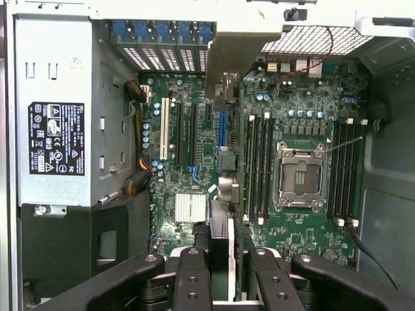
(1) The surface at <264, 265> — depth, in mm? Reply in plain English.
Solution: About 98 millimeters from the camera.
(2) How far off is the motherboard located at <299, 240> from whoever took this picture, in mm? Reply in plain English.
Solution: 377 millimeters.
(3) distance from camera to the surface at <121, 113>, in mm? Reply in plain English.
Solution: Somewhere near 302 millimeters.
(4) Which is the more faraway one, the surface at <78, 279> or the surface at <301, 167>? Reply in plain English.
Solution: It's the surface at <301, 167>.
(5) The surface at <326, 116> — depth, in mm? Reply in plain English.
Solution: It's about 364 millimeters away.
